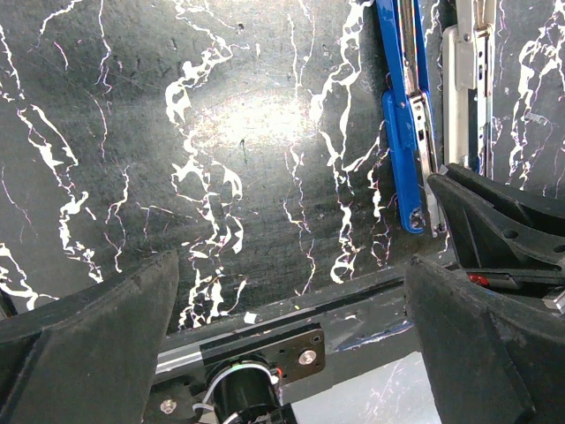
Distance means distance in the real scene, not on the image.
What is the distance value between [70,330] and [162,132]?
21.3cm

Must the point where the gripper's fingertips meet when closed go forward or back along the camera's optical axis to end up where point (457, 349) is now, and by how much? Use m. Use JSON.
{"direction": "back", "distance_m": 0.049}

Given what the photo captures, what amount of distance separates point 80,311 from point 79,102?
20.4cm

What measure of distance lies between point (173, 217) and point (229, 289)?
0.298ft

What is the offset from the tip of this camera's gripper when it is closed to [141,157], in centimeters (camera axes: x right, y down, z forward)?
(-10.3, -5.8, 12.7)

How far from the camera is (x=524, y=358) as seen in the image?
71mm

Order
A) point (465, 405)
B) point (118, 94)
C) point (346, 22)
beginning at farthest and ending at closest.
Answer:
1. point (346, 22)
2. point (118, 94)
3. point (465, 405)

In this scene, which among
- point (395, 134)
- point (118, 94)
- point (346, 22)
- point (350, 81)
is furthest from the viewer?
point (395, 134)

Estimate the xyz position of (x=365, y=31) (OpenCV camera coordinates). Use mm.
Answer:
(64, -138, 289)

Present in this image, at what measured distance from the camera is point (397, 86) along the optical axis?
0.979 feet

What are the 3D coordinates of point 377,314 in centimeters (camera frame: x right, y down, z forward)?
(11.1, 12.0, 44.2)

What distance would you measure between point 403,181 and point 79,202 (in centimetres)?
27.0

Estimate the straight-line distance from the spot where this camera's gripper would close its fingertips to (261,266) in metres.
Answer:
0.208

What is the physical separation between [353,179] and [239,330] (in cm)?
18.8

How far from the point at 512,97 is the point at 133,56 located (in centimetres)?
34.2

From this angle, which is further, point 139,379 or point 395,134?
point 395,134

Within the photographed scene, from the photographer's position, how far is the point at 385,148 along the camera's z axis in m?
0.341

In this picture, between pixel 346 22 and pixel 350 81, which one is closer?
pixel 346 22

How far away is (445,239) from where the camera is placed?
420mm

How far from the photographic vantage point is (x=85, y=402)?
0.285ft

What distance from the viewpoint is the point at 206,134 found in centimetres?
28.4

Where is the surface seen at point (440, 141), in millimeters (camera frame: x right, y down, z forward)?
(152, -67, 360)

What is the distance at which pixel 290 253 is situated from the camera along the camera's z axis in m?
0.358

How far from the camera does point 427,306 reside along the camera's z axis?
12.3cm

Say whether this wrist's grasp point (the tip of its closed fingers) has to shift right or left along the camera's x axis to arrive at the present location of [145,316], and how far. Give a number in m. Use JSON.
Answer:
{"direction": "left", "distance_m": 0.046}

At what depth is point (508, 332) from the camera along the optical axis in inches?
3.02

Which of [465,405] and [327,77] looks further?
[327,77]
